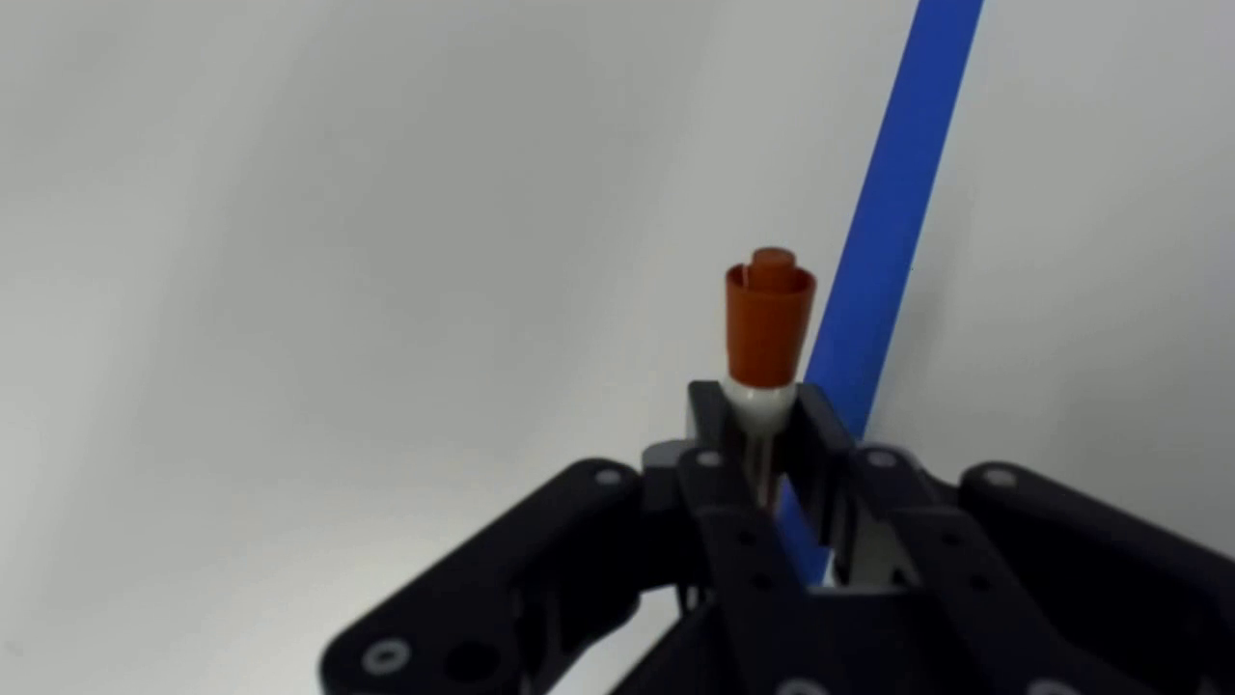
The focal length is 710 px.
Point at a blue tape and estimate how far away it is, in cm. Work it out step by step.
Location: (885, 228)
Edges: (858, 201), (922, 219)
Size in pixels = √((922 - 858)² + (219 - 201)²) = 66 px
Real size ≈ 2.3 cm
Distance from the camera = focal length · real size / size in pixels = 710 · 2.3 / 66 = 24.7 cm
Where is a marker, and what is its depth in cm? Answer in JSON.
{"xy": [769, 286], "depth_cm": 14.6}
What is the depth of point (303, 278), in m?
0.281
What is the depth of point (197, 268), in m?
0.289
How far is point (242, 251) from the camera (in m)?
0.289
